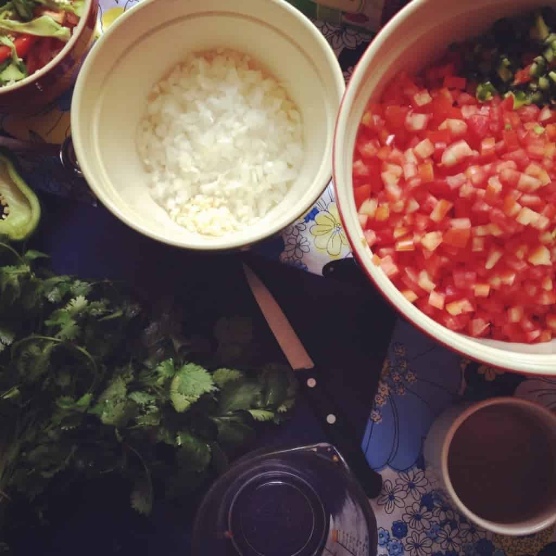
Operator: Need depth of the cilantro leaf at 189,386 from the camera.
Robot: approx. 60.4 cm
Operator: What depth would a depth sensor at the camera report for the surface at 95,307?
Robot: approx. 62.6 cm
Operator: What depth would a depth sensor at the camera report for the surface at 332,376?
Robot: approx. 66.6 cm
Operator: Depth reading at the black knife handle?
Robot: approx. 65.6 cm
